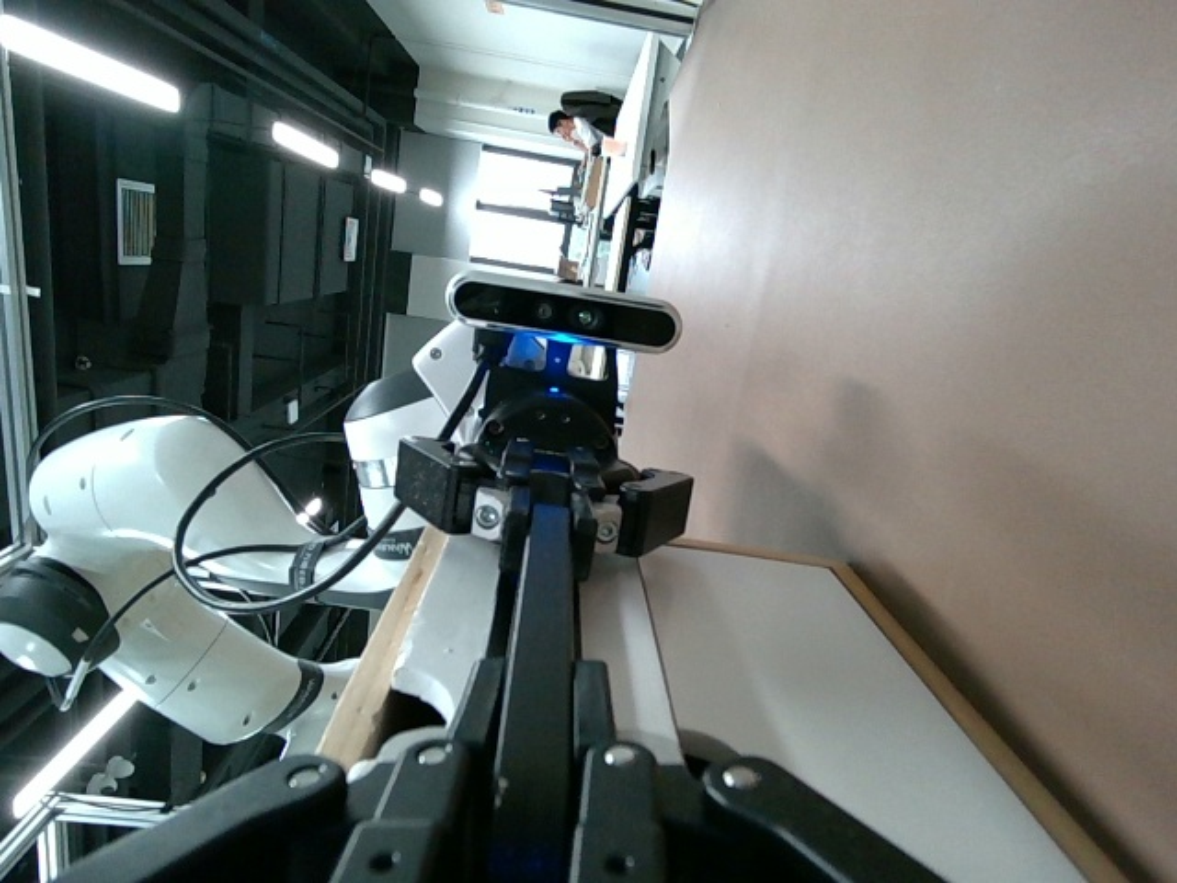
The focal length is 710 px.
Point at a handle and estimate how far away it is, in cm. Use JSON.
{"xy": [541, 589], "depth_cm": 18.2}
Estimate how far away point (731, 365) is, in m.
0.64
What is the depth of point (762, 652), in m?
0.25
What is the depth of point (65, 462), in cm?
59.0
